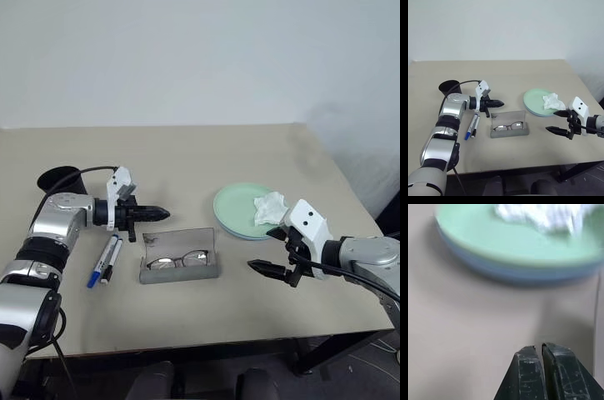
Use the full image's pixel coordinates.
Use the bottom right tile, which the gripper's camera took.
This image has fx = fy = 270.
Compute the depth of pixel (460, 373) in camera coordinates. Answer in centimeters. Round it. Just the number.
17
Compute the depth of pixel (511, 219) in camera coordinates. Answer in centimeters. Round it. Just the number.
30
Compute the depth of the light blue plate @ (520, 273) in camera coordinates. Answer in centimeters. Round it. Just the number.
21
Compute the depth of pixel (415, 399) in camera coordinates. Answer in centimeters. Round it. Just the number.
15
Compute the depth of pixel (465, 324) in camera coordinates. Answer in centimeters. Round it. Just the number.
19
Compute the depth of pixel (479, 214) in camera coordinates. Answer in centimeters. Round it. Just the number.
30
which of pixel (422, 271) and pixel (534, 206) does the camera see from farther away
pixel (534, 206)
I want to know how far the light blue plate @ (520, 273) is from pixel (511, 219). Answer in centimeters. Round it. Just the number.
12
